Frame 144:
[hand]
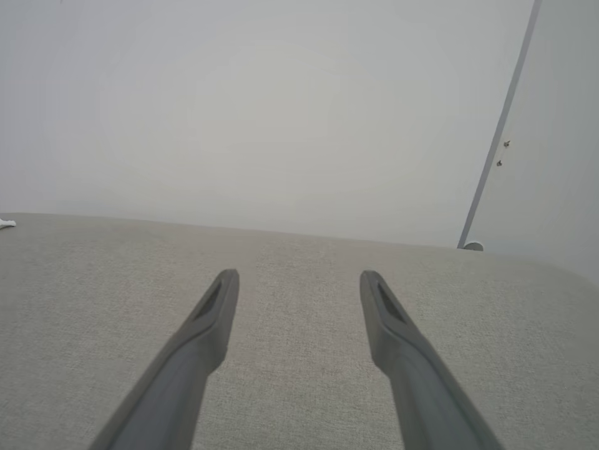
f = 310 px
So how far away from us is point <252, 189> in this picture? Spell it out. Sixty-four centimetres.
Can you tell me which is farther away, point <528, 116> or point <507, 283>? Point <528, 116>.
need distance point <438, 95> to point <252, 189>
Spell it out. Thirty-seven centimetres.
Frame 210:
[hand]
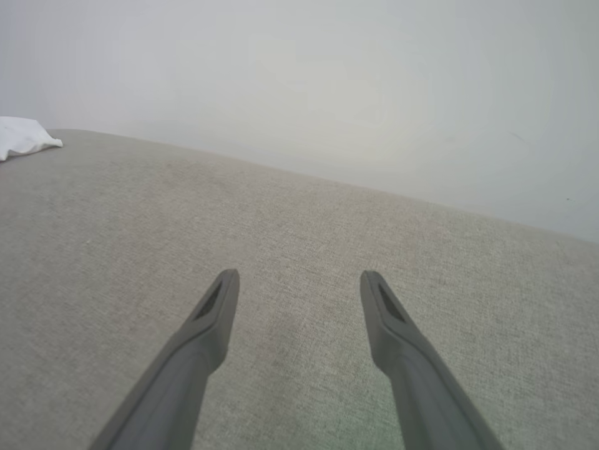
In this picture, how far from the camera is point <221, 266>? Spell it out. Twenty centimetres.
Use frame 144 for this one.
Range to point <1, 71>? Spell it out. Sixty centimetres.
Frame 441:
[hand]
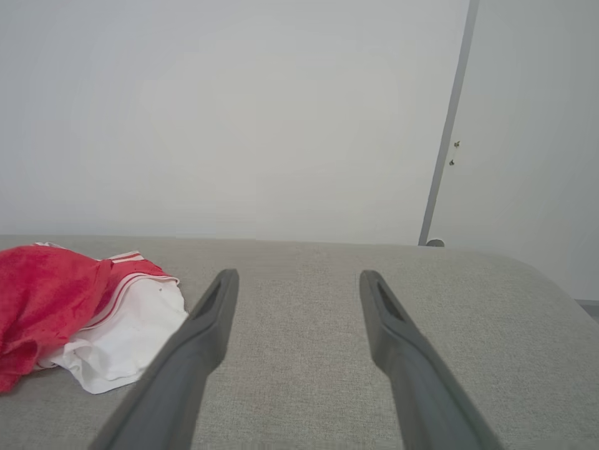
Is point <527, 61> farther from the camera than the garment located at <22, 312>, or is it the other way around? Point <527, 61>.
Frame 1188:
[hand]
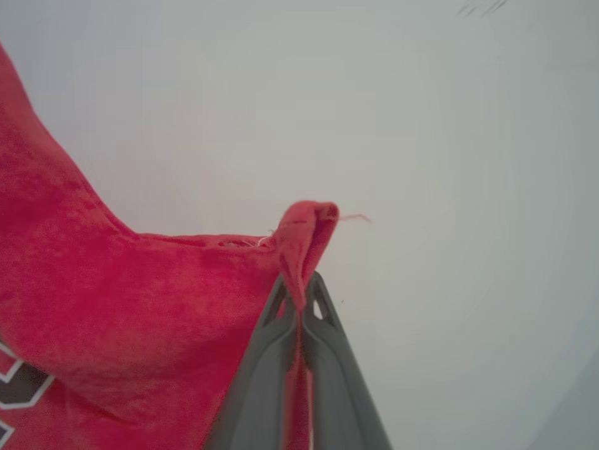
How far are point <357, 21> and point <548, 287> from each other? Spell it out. Twenty-six centimetres.
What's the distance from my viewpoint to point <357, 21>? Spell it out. Twenty-four centimetres.
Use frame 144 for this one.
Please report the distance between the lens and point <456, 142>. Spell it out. Fifty-five centimetres.
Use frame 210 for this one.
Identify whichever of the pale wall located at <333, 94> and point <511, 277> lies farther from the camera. The pale wall located at <333, 94>.
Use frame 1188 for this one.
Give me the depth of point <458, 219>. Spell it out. Twenty-five centimetres.
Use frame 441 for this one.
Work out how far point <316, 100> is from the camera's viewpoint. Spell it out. Fifty-six centimetres.
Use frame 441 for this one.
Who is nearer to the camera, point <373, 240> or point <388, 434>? Point <388, 434>.
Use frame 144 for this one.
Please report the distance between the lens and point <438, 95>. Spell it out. Fifty-three centimetres.
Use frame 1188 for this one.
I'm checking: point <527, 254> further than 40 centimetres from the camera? No.
